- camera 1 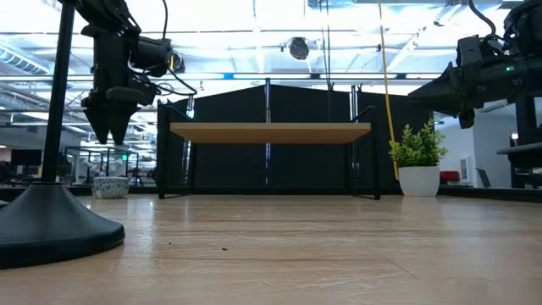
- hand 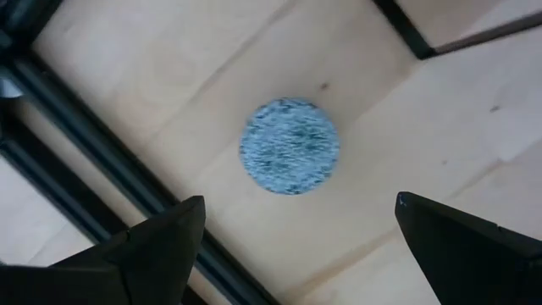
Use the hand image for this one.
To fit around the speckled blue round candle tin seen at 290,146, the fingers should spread 60 millimeters.
